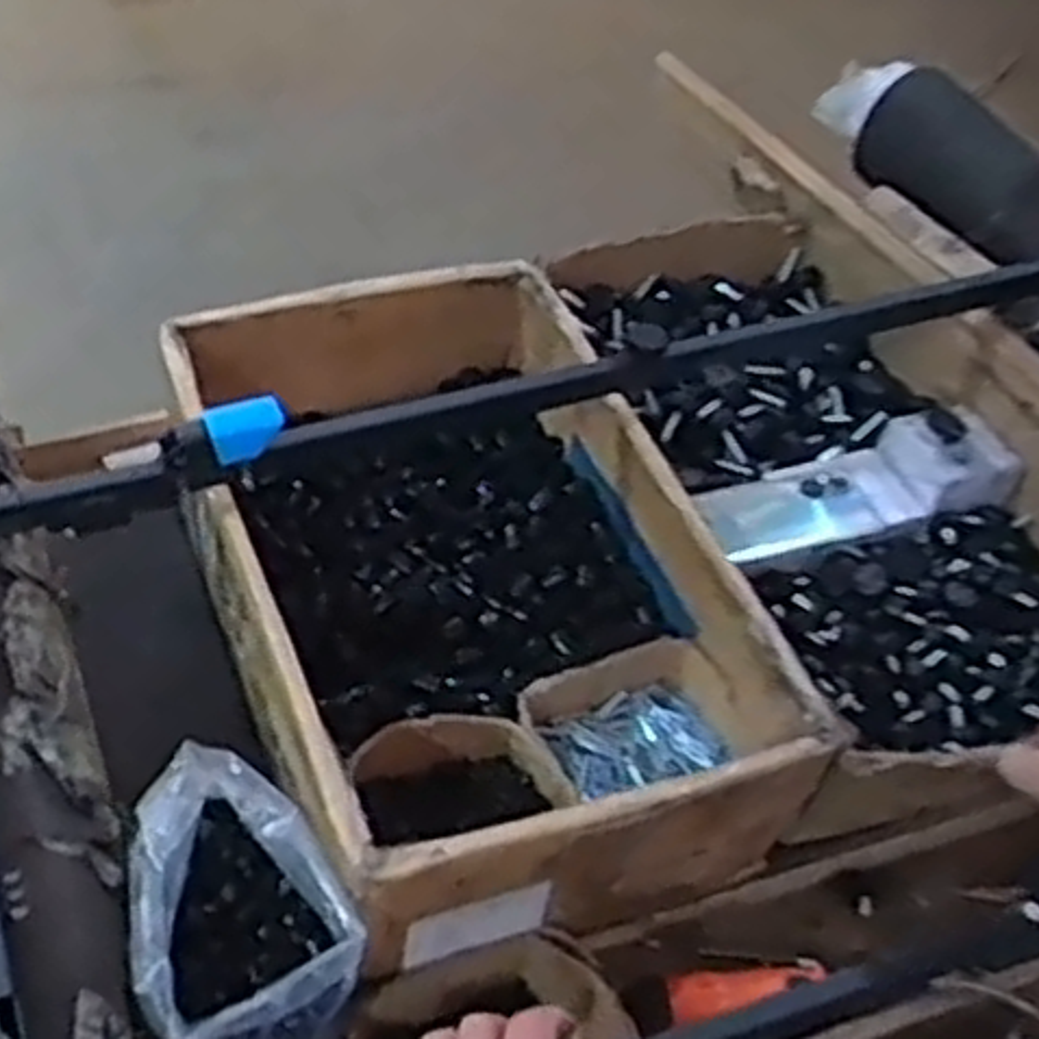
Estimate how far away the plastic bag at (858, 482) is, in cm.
116.0
